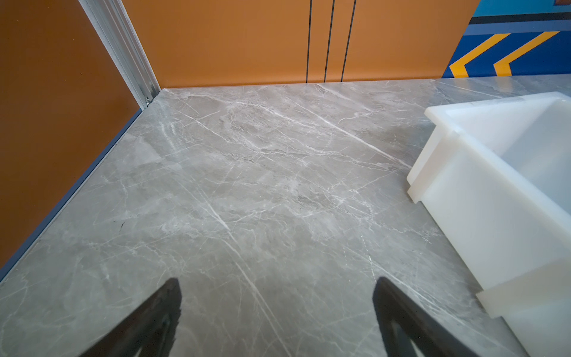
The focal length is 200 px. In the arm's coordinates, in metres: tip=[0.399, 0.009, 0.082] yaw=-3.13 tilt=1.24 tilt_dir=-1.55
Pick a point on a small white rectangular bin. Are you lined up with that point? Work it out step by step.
Small white rectangular bin: pixel (488, 179)
Going straight down, the gripper lands at: (281, 323)
Offset right in the image ≈ 0.140 m
Offset up in the image ≈ 0.059 m
Image right, in the arm's axes = (cos(yaw), sin(yaw)) = (cos(-3.13), sin(-3.13)) = (-1.000, -0.012)
Image up, in the arm's axes = (-sin(yaw), cos(yaw)) = (0.012, -1.000)
Move = offset right × image right + offset up × image up = 0.140 × (-1.000, -0.012) + 0.059 × (0.012, -1.000) = (-0.139, -0.061) m
Target = tip + move = (0.399, 0.009) + (-0.139, -0.061) = (0.260, -0.052) m
Distance to move = √((-0.139)² + (-0.061)²) = 0.152 m
Lined up (within 0.02 m)? 0.152 ≥ 0.02, so no
